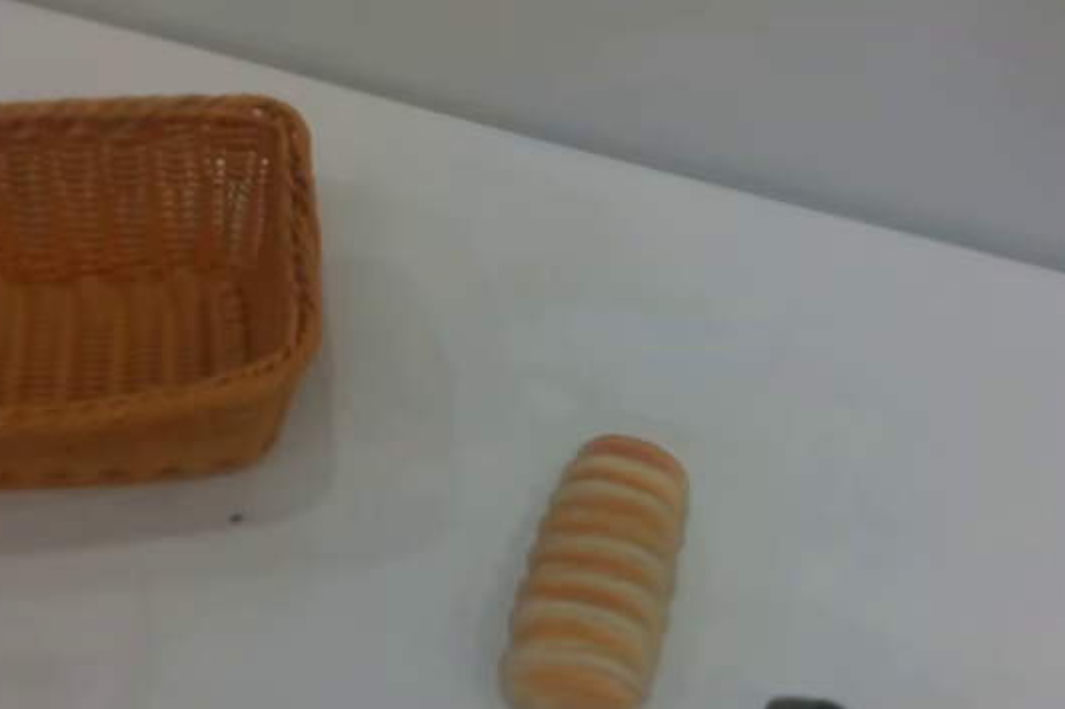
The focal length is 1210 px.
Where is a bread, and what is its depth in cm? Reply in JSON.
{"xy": [590, 612], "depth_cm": 49.5}
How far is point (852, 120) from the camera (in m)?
0.703
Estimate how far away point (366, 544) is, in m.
0.555
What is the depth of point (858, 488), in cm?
60.2
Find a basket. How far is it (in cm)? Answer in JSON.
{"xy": [98, 264], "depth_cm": 62.2}
